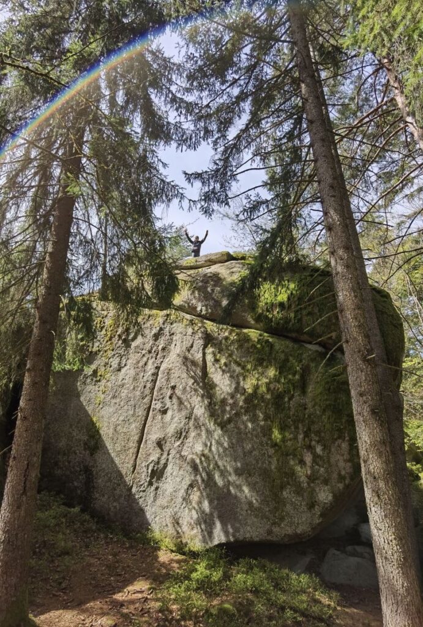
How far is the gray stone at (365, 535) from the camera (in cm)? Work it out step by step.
Endpoints: (364, 522), (369, 544)
Physical span ≈ 39.9 cm
Span in the image = √((369 - 364)² + (544 - 522)²) = 23 px
Focal length ≈ 390 px
Distance = focal length · physical span / span in the image = 390 · 39.9 / 23 = 676.6 cm
